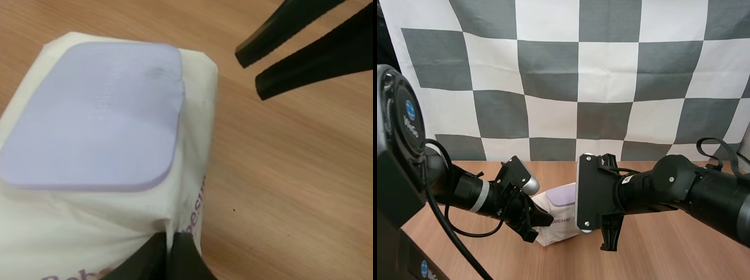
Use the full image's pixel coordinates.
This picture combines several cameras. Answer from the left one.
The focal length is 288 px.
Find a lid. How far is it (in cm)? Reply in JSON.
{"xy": [92, 115], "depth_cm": 12.6}
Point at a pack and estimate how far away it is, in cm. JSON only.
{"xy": [74, 221], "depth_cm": 10.9}
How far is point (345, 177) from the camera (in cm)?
25.8
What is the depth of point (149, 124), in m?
0.125
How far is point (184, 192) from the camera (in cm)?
12.9
